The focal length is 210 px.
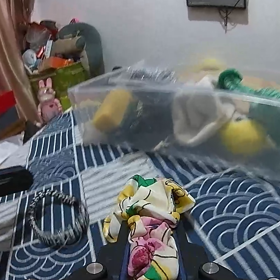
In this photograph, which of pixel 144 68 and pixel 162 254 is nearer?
pixel 162 254

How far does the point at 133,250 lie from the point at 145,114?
0.136m

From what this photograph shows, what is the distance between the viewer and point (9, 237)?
5.88 inches

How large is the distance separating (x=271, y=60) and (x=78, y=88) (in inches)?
56.34

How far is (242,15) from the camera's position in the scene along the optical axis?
1.124m

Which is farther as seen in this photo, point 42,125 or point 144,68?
point 42,125

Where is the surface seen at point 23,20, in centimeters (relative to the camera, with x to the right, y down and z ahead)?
(-112.7, -122.9, 160.3)

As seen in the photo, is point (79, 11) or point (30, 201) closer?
point (30, 201)

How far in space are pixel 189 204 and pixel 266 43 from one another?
4.857ft

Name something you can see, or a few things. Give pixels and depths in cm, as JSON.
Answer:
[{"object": "floral scrunchie", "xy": [150, 220], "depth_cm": 10.1}]

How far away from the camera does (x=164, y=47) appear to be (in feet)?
4.922

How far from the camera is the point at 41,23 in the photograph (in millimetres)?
1608

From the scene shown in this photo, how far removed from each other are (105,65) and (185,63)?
0.697m

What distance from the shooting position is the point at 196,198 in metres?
0.157

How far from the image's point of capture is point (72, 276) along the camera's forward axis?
65 mm

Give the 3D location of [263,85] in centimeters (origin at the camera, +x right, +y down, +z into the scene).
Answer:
(17.5, -8.6, 26.3)

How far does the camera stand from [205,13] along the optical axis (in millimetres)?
1239

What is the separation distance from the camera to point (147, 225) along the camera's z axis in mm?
99
